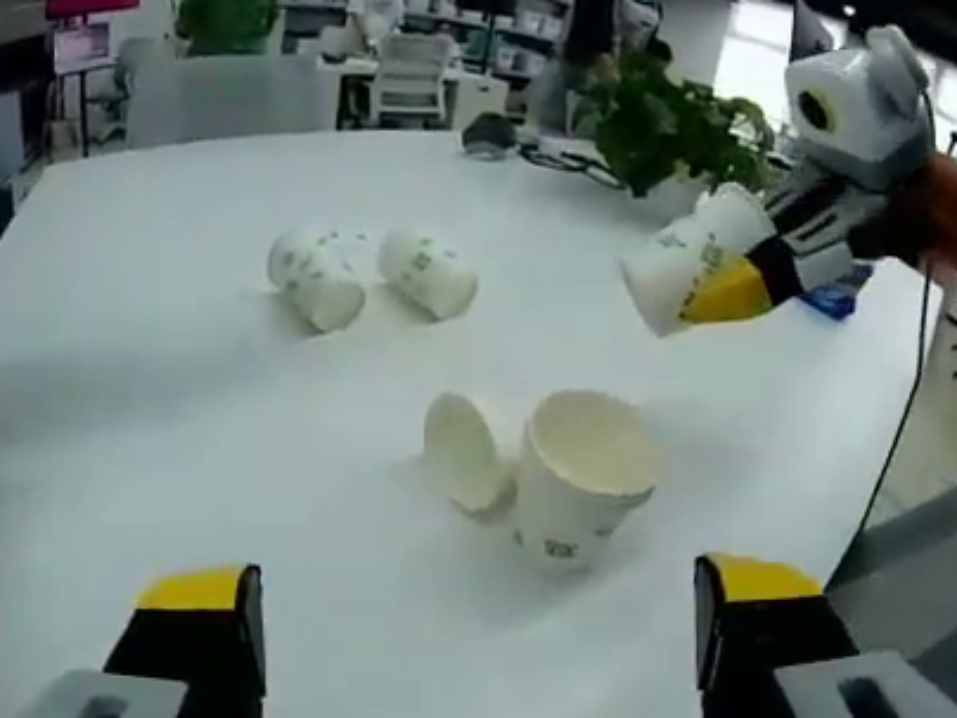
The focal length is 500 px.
> The white paper cup at (422, 268) width? (in cm)
roughly 5.8 centimeters
> Report the depth value at the white paper cup at (422, 268). (in cm)
roughly 46.2 centimeters
> The length of the white paper cup at (422, 268) is what? (in cm)
roughly 10.5 centimeters
> For this image, determine the depth of the plant. (in cm)
roughly 72.6 centimeters
